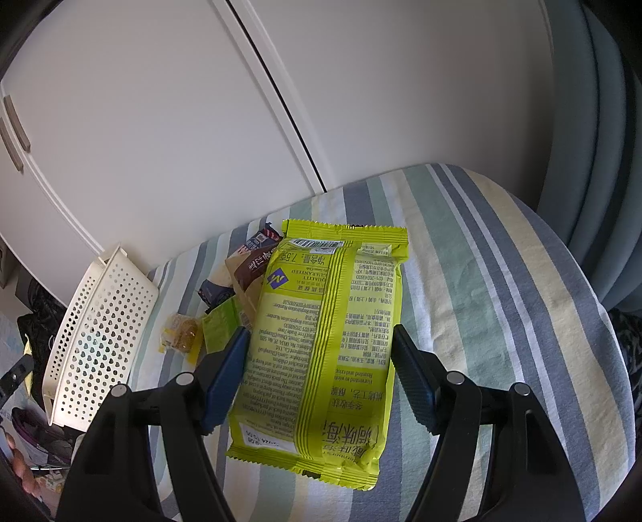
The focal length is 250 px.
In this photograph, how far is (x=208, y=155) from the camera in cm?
25.5

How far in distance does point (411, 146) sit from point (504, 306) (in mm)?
211

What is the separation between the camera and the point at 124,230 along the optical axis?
315mm

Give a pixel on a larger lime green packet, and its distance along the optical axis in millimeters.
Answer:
(325, 341), 97 millimeters

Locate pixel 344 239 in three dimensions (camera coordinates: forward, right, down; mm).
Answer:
(129, 13, -13)

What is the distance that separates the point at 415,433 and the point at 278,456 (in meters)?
0.088

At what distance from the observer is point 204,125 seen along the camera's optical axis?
228mm

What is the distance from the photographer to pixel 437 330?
153mm

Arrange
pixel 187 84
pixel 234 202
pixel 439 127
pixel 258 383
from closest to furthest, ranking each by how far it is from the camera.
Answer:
pixel 258 383 < pixel 187 84 < pixel 439 127 < pixel 234 202

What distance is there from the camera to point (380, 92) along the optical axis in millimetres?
214

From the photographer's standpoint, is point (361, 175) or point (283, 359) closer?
point (283, 359)

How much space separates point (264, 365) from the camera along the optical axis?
95 mm

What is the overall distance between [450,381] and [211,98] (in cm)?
30.6

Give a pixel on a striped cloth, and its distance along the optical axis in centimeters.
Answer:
(502, 281), 15.7 centimeters

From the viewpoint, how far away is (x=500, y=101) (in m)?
0.199

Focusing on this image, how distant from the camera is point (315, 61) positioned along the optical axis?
0.188m

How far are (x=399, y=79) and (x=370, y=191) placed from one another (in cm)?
13.9

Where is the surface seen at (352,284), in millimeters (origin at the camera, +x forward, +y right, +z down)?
(106, 14, 9)

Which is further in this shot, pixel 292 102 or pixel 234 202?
pixel 234 202
